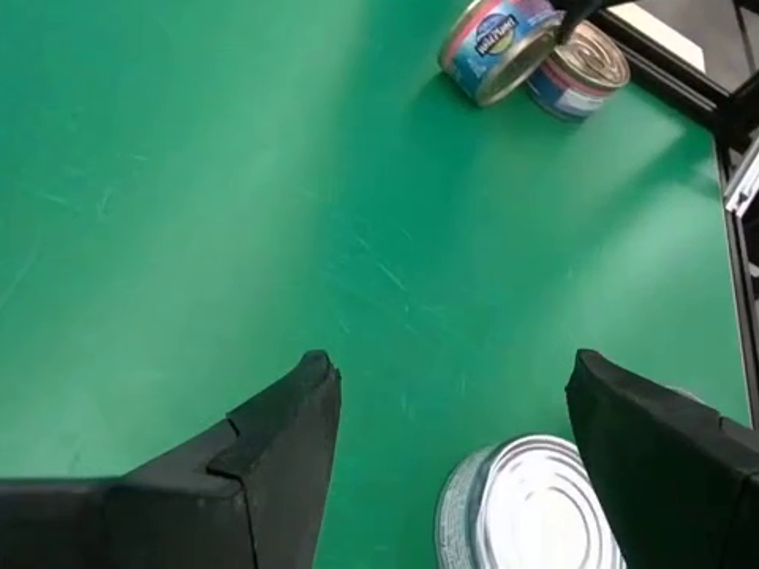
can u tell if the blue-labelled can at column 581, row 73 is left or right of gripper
right
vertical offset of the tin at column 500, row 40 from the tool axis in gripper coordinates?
up by 9.7 centimeters
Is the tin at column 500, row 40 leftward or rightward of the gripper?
right
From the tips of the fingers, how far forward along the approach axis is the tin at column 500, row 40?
29.1 centimeters
